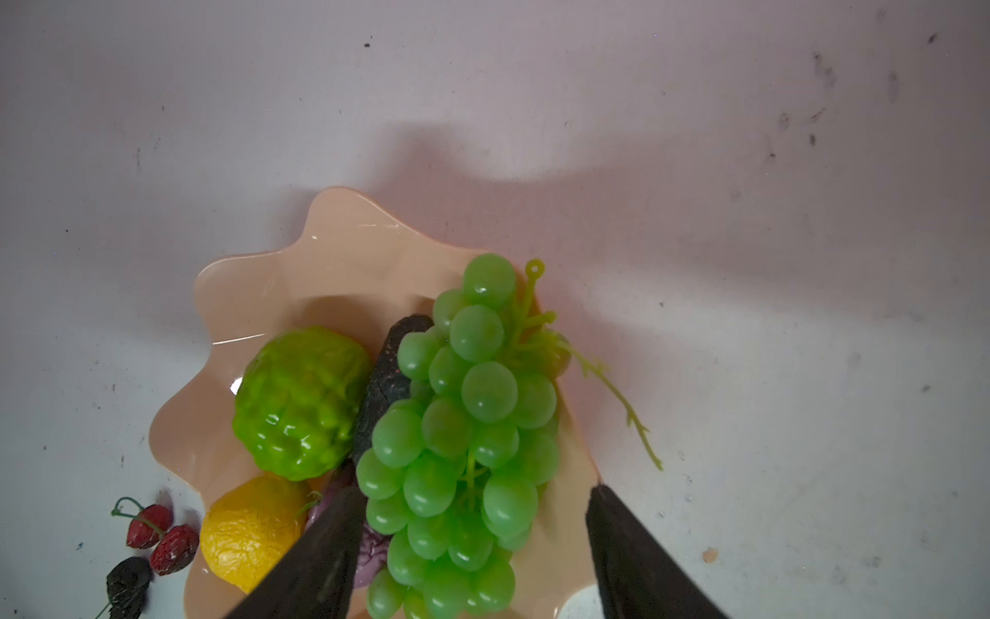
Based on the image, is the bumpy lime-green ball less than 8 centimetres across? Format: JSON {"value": true}
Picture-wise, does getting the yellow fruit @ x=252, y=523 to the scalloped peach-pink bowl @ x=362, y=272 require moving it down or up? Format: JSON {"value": "up"}
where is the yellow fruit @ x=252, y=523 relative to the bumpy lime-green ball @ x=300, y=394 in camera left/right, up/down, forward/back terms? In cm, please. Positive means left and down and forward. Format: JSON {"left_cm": 3, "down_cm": 7, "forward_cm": 1}
